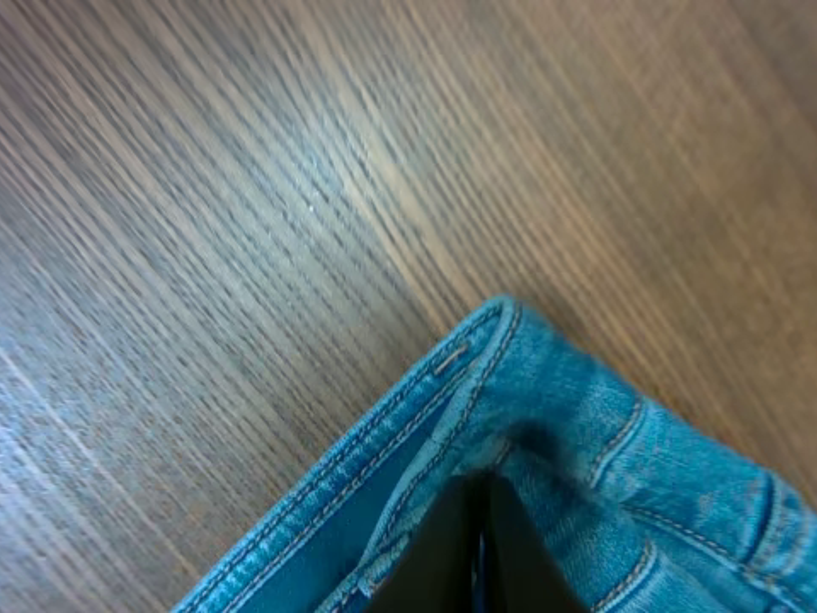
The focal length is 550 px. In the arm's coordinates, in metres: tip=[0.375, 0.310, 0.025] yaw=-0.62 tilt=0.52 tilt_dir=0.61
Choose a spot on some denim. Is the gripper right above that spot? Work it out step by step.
Denim: at (679, 530)
Spot straight below the gripper: (456, 466)
Gap right in the image ≈ 0.052 m
Gap up in the image ≈ -0.017 m
Image right, in the arm's axes = (cos(yaw), sin(yaw)) = (cos(-0.62), sin(-0.62)) = (0.814, -0.581)
Image up, in the arm's axes = (-sin(yaw), cos(yaw)) = (0.581, 0.814)
Move = gap right · image right + gap up · image up = 0.052 · (0.814, -0.581) + (-0.017) · (0.581, 0.814) = (0.032, -0.044) m
Target = tip + move = (0.375, 0.310) + (0.032, -0.044) = (0.407, 0.266) m
Length of the move = √(0.032² + (-0.044)²) = 0.054 m
Lined up (within 0.02 m)? 0.054 ≥ 0.02, so no
